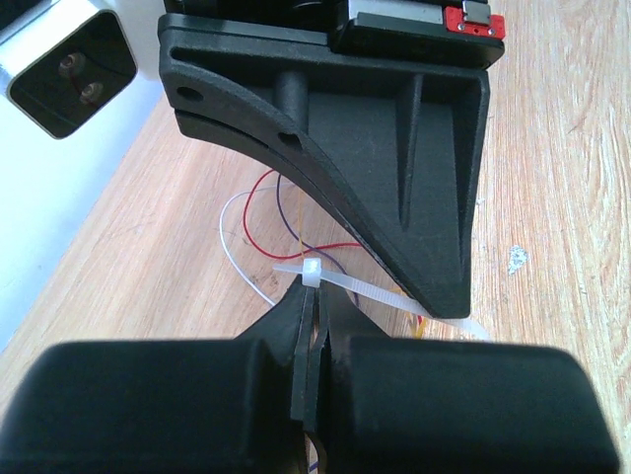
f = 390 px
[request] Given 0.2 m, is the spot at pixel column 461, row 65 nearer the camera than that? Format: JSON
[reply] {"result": true}
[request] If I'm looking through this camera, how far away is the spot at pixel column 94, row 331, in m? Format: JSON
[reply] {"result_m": 0.374}
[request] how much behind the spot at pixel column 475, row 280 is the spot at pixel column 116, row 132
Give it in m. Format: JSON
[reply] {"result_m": 0.415}
